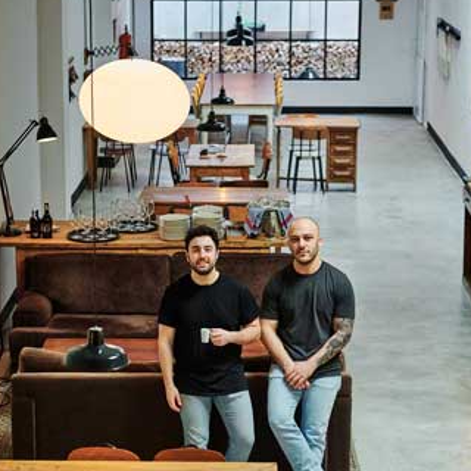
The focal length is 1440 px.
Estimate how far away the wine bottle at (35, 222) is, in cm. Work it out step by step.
Edges: (35, 209), (35, 238)
True size ≈ 22.0 cm
Size in the image = 238 − 209 = 29 px
Distance = focal length × true size ÷ size in the image = 1440 × 22.0 ÷ 29 = 1092.4 cm
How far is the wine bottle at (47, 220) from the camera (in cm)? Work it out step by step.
Edges: (46, 203), (46, 238)
True size ≈ 27.3 cm
Size in the image = 238 − 203 = 35 px
Distance = focal length × true size ÷ size in the image = 1440 × 27.3 ÷ 35 = 1123.2 cm
